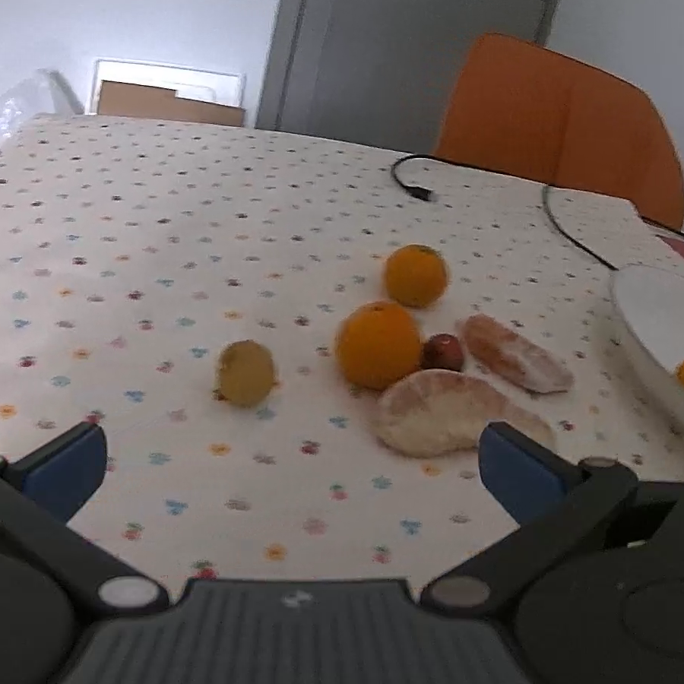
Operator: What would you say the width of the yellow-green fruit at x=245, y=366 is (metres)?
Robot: About 0.024 metres
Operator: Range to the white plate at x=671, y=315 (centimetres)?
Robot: About 37.1 centimetres
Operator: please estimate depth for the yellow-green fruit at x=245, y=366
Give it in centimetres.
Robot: About 23.4 centimetres
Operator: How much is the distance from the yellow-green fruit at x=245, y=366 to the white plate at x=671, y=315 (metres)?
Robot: About 0.342 metres
